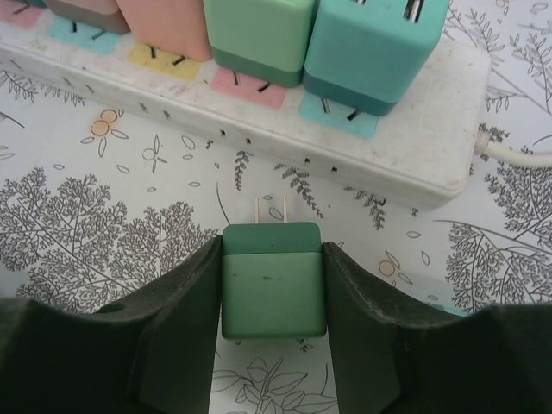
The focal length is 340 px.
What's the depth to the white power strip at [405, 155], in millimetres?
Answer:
143 mm.
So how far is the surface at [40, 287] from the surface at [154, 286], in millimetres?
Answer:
102 mm.
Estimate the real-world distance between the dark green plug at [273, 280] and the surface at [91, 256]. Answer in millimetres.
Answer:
93 mm.
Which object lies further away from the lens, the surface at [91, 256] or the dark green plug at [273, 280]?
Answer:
The surface at [91, 256].
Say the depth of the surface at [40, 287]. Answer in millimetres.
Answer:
157 mm.
